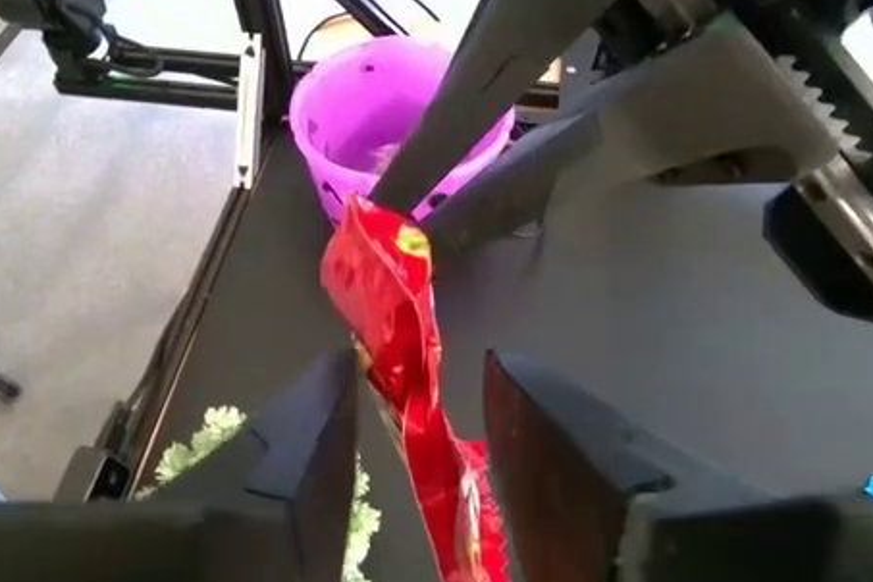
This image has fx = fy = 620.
In a straight line, how far is the red candy packet @ (378, 253) from the fingertips? Answer in a sentence. I estimate 2.8 centimeters.
